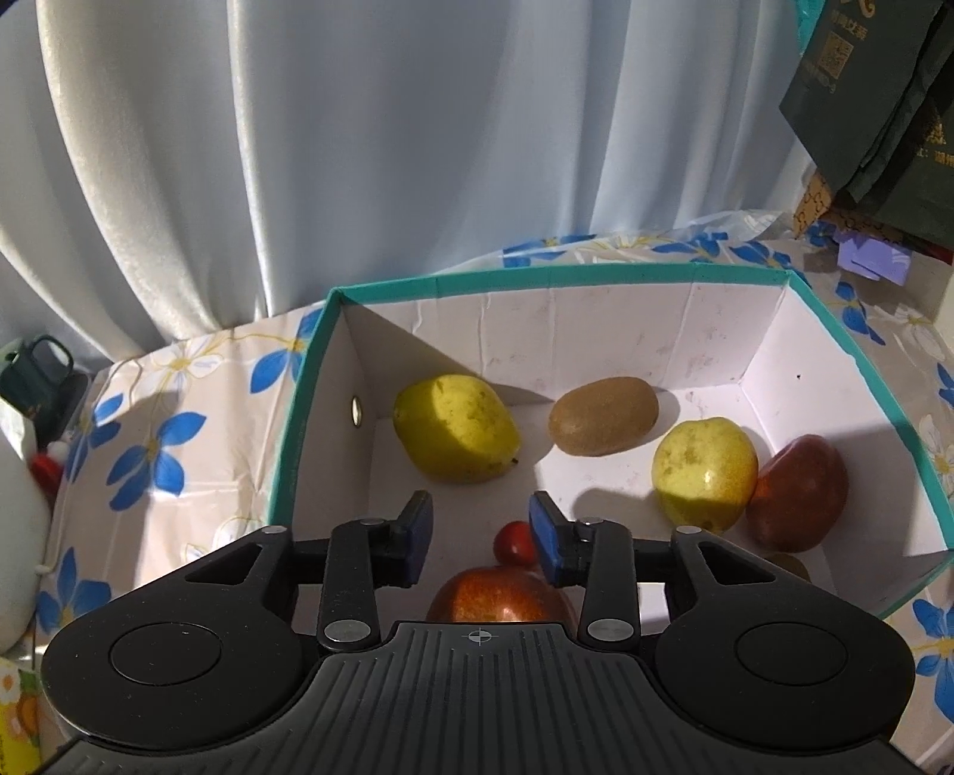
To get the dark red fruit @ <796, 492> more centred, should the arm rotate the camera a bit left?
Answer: no
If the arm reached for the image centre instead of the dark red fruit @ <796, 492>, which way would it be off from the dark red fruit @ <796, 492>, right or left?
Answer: left
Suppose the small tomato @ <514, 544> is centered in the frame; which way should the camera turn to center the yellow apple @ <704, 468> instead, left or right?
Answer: right
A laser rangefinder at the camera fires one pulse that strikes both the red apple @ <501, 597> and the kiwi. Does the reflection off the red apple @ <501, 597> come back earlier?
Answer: yes
